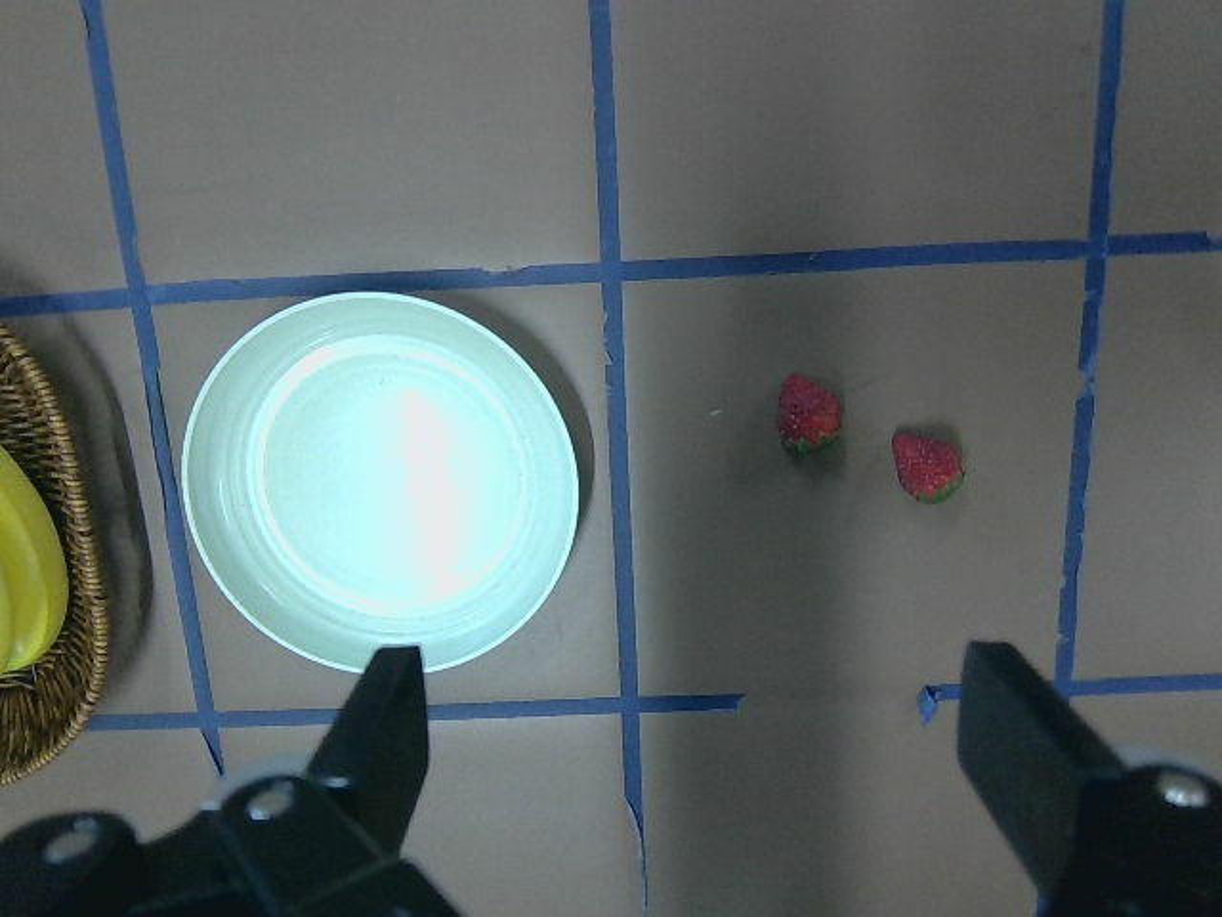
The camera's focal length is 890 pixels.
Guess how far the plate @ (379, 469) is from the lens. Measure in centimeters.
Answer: About 45.9 cm
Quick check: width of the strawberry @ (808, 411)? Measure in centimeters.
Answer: About 3.0 cm
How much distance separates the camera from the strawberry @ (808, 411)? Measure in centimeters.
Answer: About 43.1 cm
